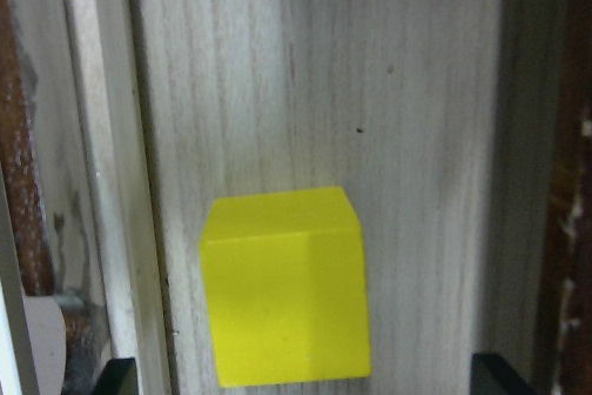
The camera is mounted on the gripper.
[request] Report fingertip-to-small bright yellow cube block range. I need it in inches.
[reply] approx. 1.3 in
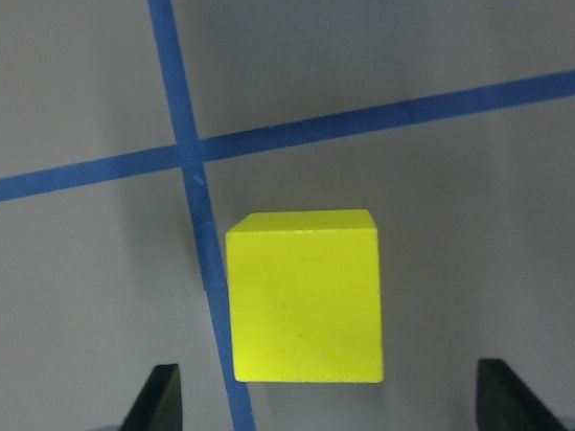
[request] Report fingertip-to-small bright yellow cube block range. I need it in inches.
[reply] approx. 1.4 in
